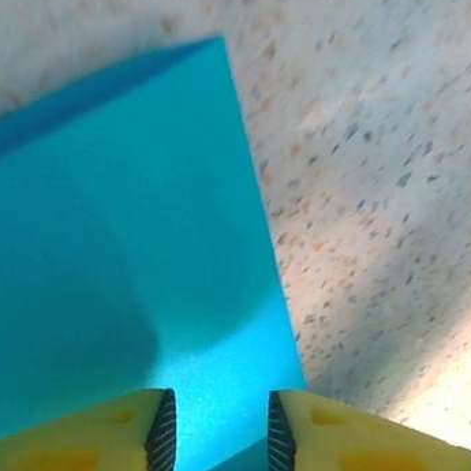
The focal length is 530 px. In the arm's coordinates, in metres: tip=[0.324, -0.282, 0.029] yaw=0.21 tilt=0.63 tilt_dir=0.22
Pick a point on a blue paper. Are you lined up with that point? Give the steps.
Blue paper: at (70, 261)
Where the gripper would land if it went straight down: (178, 368)
Gap right in the image ≈ -0.018 m
Gap up in the image ≈ 0.031 m
Image right, in the arm's axes = (cos(yaw), sin(yaw)) = (cos(0.21), sin(0.21)) = (0.978, 0.208)
Image up, in the arm's axes = (-sin(yaw), cos(yaw)) = (-0.208, 0.978)
Move = gap right * image right + gap up * image up = -0.018 * (0.978, 0.208) + 0.031 * (-0.208, 0.978) = (-0.024, 0.027) m
Target = tip + move = (0.324, -0.282) + (-0.024, 0.027) = (0.300, -0.255) m
Distance to move = sqrt((-0.024)^2 + 0.027^2) = 0.036 m
Lined up (within 0.02 m)? 0.036 >= 0.02, so no
